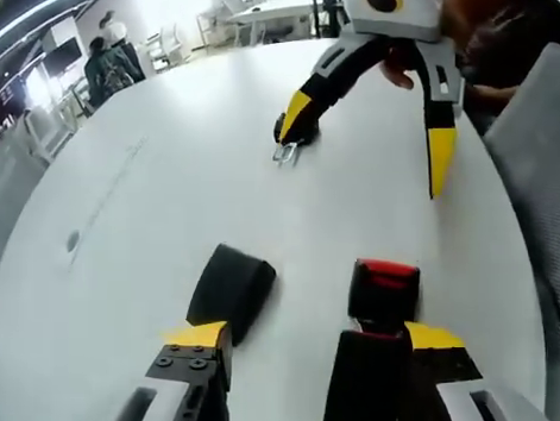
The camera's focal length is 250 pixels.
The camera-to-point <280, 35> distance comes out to two hundred twenty-one centimetres.
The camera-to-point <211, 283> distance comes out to nineteen centimetres.
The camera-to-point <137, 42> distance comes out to three hundred forty-four centimetres.
